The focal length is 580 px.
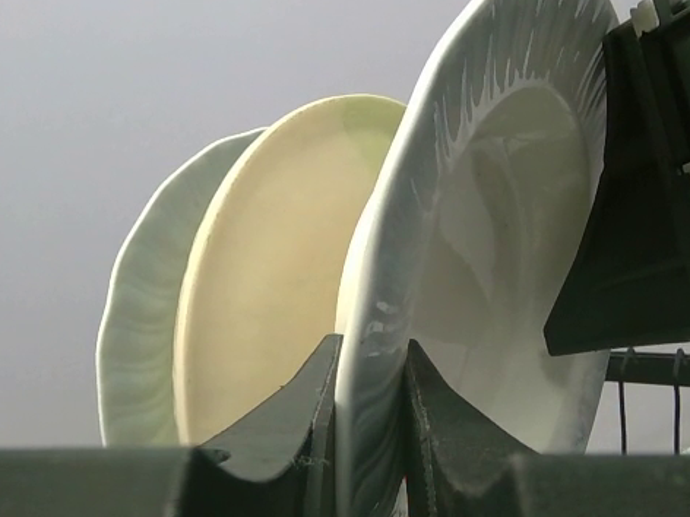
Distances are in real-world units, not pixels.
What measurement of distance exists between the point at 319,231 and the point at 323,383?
99 mm

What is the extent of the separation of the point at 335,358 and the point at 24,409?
35.3 centimetres

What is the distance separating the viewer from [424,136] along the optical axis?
0.371 ft

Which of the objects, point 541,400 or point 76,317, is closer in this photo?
point 541,400

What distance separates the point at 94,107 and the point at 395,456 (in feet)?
1.147

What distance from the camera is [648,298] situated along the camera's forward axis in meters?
0.176

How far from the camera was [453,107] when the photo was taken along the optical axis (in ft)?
0.397

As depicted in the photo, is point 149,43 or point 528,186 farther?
point 149,43

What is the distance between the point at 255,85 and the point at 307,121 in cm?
22.7

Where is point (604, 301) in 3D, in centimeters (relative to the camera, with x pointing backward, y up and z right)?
(-19.3, -1.5, 9.0)

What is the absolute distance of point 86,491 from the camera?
0.033 meters

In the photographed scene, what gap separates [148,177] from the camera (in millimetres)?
394

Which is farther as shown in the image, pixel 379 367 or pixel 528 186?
pixel 528 186

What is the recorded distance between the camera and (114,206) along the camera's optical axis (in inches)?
15.36

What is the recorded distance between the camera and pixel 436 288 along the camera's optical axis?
0.579 ft

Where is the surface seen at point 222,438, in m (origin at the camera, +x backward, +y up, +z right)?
(-0.082, -0.026, -0.017)

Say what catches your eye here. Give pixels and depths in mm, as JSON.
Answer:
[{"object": "pale scalloped plate", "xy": [142, 317], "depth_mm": 198}, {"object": "cream-green plate", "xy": [274, 259], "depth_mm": 184}]

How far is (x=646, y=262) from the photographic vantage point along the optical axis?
0.576 feet
